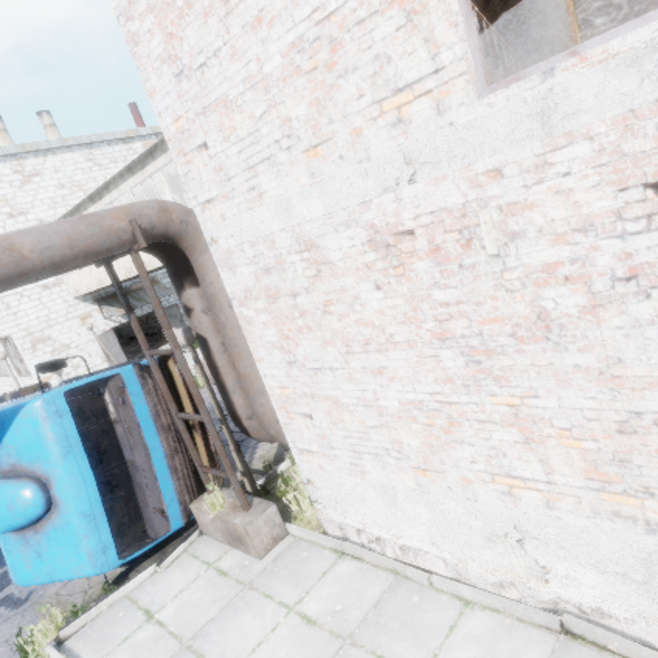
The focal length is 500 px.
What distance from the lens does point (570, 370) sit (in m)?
3.75

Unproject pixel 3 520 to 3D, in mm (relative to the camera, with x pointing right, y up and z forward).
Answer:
(-4661, -2761, 7406)

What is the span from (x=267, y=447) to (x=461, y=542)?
6.41 meters

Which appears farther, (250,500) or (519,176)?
(250,500)

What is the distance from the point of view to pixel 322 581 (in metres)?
6.53

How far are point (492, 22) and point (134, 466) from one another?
475 inches

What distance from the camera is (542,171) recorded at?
331 cm

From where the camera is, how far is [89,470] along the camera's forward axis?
24.9 feet

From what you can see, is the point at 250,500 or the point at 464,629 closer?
the point at 464,629

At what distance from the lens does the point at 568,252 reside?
134 inches

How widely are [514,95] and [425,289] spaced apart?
1697 mm

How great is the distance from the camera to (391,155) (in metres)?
4.07

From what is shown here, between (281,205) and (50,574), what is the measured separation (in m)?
6.64

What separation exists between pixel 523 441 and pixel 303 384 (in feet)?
9.29

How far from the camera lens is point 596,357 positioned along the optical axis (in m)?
3.57

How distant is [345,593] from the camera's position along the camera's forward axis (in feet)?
20.3

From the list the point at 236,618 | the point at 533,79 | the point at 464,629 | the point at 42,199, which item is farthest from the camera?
the point at 42,199

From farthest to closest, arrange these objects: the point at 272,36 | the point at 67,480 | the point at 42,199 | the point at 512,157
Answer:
the point at 42,199 → the point at 67,480 → the point at 272,36 → the point at 512,157

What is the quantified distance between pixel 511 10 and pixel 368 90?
9.51 metres

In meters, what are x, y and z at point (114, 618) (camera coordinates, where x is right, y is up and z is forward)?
(-3.09, -4.19, 7.37)

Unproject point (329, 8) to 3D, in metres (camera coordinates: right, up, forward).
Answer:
(0.02, 2.54, 3.92)

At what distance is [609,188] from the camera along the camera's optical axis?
3.08 m

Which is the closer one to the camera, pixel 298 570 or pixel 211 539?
pixel 298 570
